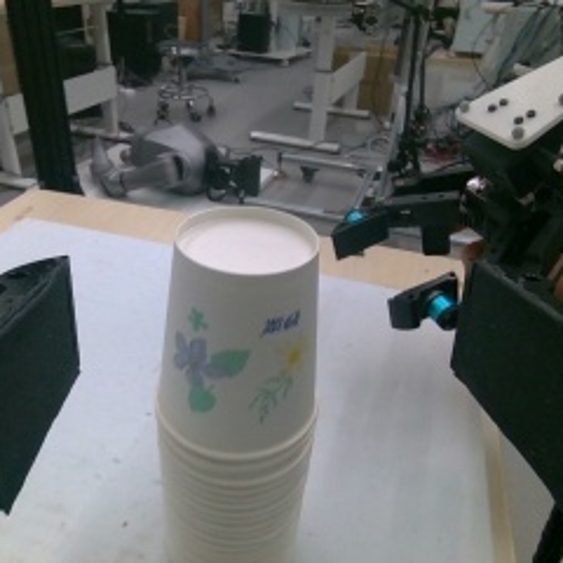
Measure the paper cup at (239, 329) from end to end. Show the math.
Physical size ≈ 9.8 cm
Endpoints: (233, 452), (245, 208)
Size in pixels = √((245 − 233)² + (452 − 208)²) = 244 px
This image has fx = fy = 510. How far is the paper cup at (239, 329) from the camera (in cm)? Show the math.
Distance from the camera = focal length × physical size / size in pixels = 510 × 9.8 / 244 = 20.5 cm
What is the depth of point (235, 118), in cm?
304.3
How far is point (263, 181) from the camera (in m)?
2.219
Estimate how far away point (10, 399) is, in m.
0.077
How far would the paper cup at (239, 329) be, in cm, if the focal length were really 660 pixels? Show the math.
Distance from the camera = focal length × physical size / size in pixels = 660 × 9.8 / 244 = 26.5 cm
